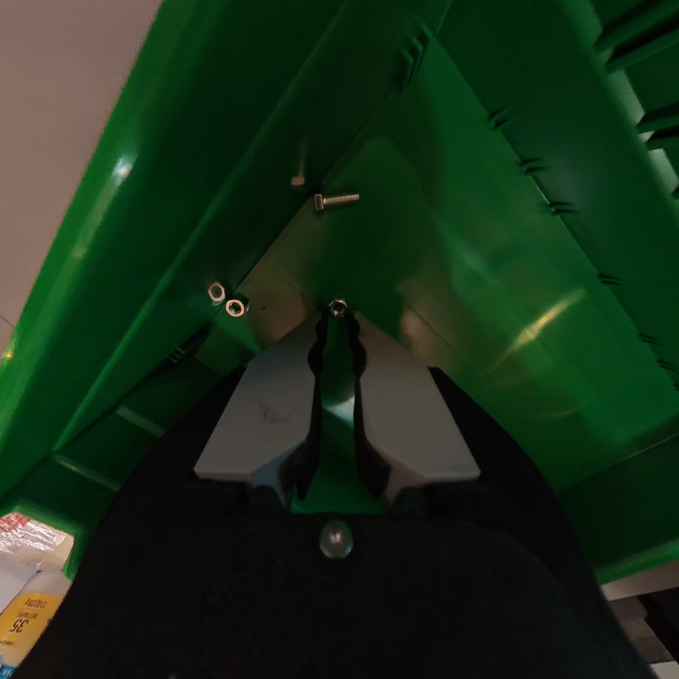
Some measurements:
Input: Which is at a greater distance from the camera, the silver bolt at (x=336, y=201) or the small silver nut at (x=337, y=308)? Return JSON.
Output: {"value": "small silver nut"}
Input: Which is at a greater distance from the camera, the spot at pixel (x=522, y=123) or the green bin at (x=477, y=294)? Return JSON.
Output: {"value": "green bin at (x=477, y=294)"}
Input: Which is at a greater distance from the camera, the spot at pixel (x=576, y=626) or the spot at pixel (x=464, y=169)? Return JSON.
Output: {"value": "spot at pixel (x=464, y=169)"}
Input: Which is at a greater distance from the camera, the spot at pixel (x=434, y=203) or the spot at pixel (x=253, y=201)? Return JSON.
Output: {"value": "spot at pixel (x=434, y=203)"}
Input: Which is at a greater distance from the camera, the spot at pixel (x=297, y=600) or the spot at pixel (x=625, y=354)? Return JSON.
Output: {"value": "spot at pixel (x=625, y=354)"}
